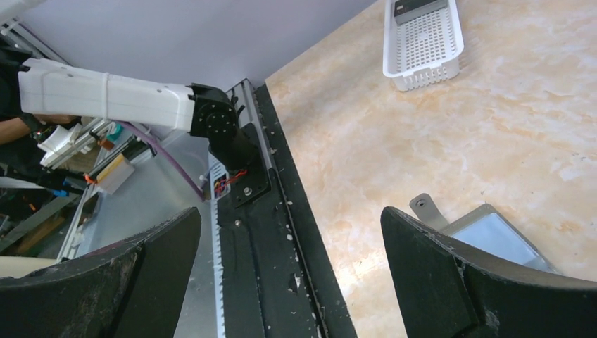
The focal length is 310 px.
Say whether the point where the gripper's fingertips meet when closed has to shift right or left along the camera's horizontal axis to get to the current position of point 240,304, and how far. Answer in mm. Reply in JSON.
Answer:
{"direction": "left", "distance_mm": 68}

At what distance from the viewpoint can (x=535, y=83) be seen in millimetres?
349

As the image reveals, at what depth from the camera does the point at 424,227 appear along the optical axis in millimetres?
111

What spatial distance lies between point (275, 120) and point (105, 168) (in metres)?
0.488

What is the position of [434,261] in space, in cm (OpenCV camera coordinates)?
(4.2, 2.8, 9.3)

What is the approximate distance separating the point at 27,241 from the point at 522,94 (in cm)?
363.2

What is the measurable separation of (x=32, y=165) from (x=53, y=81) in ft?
4.053

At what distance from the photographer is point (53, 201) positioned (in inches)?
99.30

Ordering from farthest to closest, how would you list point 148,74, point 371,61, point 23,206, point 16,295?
1. point 23,206
2. point 148,74
3. point 371,61
4. point 16,295

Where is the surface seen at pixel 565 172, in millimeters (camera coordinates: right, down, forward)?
(248, 2, 280)

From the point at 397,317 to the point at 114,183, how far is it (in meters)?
0.750

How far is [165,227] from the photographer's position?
0.360 ft

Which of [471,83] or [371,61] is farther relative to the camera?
[371,61]

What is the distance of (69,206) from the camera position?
2.578m

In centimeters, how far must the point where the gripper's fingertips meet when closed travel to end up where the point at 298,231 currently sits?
26.4

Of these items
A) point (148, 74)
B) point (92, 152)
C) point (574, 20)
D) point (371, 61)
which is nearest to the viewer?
point (574, 20)

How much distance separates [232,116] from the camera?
459 millimetres

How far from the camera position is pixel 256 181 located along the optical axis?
491 mm

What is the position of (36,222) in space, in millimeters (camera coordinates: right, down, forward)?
(-2261, 439, 2590)

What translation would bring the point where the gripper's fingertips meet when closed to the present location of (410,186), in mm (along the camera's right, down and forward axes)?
(134, -3, 206)

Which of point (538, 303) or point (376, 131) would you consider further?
point (376, 131)

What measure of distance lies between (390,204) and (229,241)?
237 millimetres

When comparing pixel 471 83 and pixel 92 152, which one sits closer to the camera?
pixel 471 83

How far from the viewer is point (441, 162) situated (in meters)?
0.353

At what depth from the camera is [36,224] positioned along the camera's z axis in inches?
102.42

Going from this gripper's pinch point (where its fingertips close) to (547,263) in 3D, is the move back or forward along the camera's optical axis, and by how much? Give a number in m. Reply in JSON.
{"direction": "forward", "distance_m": 0.098}

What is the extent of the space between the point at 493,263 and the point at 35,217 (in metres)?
3.402
